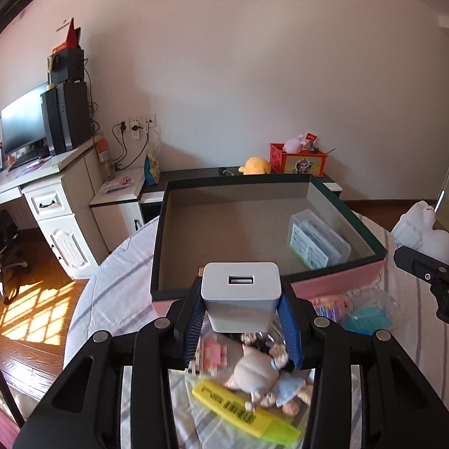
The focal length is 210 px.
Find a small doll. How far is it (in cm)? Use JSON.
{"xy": [256, 374], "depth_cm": 14.1}
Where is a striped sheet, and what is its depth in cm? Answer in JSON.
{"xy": [114, 301], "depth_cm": 21.4}
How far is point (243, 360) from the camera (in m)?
0.154
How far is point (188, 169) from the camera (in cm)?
133.8
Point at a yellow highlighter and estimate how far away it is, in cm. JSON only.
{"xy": [213, 396], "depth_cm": 13.9}
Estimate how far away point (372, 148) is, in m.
1.489
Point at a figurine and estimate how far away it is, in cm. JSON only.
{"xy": [256, 165], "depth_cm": 112.4}
